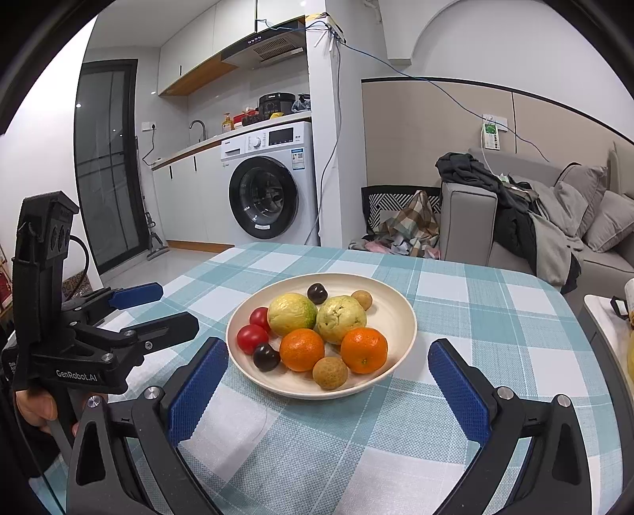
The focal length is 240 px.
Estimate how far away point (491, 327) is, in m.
0.24
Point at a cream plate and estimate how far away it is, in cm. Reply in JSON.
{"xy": [390, 313], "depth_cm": 27.0}
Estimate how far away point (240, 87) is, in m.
1.57
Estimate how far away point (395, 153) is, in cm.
141.6
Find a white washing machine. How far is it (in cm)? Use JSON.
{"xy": [267, 165], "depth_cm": 116.2}
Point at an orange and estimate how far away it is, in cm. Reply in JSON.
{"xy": [302, 349], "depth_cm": 19.5}
